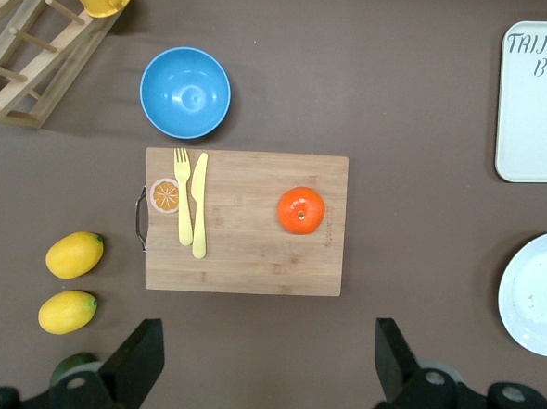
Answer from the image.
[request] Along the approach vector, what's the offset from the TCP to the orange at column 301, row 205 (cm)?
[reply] 37.7 cm.
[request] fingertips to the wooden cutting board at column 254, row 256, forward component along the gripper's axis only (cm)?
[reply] 43.1 cm.
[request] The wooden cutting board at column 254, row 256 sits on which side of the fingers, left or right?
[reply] Left.
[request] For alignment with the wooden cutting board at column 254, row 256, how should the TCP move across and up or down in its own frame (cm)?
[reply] Left: 5.5 cm, down: 8.6 cm.
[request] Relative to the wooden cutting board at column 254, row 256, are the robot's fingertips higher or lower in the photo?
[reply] Lower.
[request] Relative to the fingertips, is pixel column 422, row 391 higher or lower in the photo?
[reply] Lower.
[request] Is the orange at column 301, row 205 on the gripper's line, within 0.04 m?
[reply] Yes.
